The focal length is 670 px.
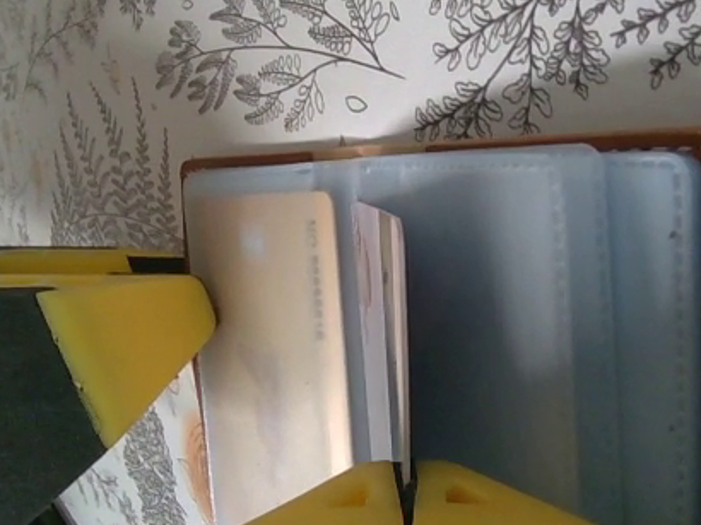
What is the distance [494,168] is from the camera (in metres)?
0.093

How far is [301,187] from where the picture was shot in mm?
140

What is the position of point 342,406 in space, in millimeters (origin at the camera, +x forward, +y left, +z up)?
(138, 1, -29)

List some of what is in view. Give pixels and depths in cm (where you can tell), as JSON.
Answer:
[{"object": "credit card", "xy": [380, 320]}, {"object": "grey-blue pockets", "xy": [530, 346], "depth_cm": 9.1}]

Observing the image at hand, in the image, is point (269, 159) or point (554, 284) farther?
point (269, 159)

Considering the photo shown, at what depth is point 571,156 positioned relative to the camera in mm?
83

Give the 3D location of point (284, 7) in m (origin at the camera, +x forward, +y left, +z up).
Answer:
(0.147, 0.014, 0.056)

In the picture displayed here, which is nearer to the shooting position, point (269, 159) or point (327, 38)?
point (327, 38)

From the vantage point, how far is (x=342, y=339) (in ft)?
0.447

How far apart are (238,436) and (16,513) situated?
5.0 centimetres

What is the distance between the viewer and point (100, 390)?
5.58 inches

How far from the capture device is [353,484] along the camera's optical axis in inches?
3.31

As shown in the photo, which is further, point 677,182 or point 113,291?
point 113,291

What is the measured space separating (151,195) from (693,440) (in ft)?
0.610

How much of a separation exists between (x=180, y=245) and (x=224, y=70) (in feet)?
0.205

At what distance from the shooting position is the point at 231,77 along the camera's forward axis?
6.69 inches

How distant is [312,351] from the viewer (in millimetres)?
144

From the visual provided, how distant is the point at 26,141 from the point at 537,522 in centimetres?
33.6
